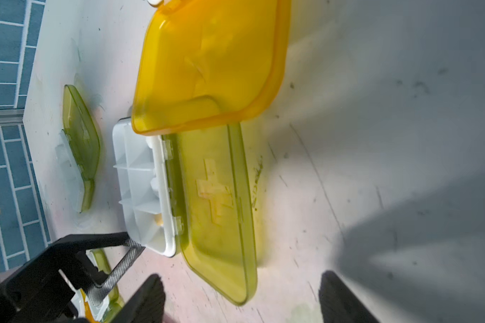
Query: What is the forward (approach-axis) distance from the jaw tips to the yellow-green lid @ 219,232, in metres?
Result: Still 0.035 metres.
